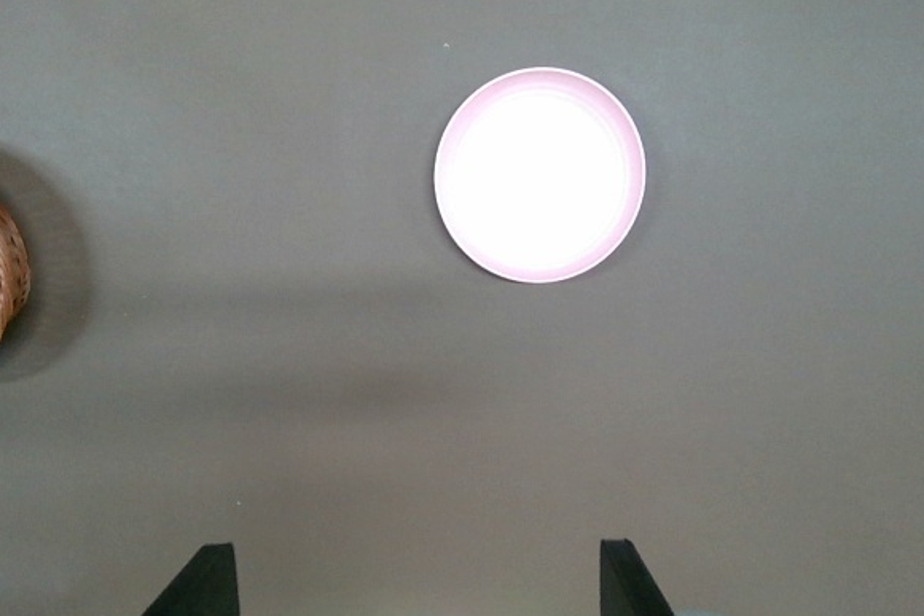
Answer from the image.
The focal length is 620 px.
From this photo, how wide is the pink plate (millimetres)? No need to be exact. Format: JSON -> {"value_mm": 196}
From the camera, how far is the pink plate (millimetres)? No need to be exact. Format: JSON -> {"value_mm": 585}
